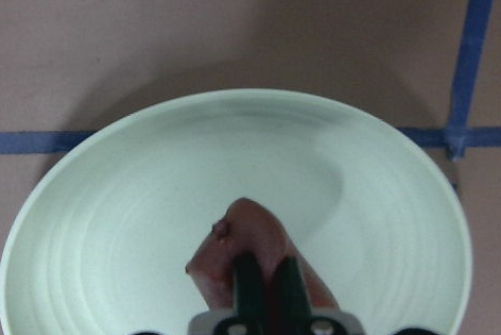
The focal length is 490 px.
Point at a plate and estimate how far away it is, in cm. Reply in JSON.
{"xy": [119, 229], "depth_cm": 21.3}
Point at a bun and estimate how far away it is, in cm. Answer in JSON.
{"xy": [240, 244], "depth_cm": 15.1}
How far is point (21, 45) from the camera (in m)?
0.188
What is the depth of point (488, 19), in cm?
19.6
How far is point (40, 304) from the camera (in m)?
0.213
